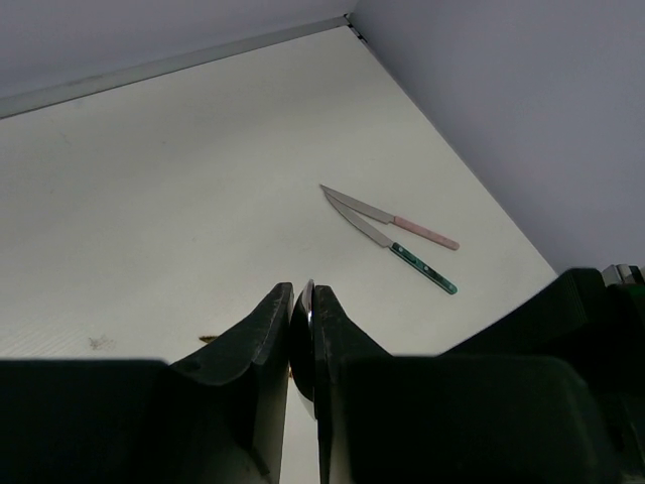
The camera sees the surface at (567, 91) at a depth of 0.582m.
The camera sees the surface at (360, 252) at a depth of 0.526m.
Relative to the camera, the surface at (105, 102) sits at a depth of 0.462m.
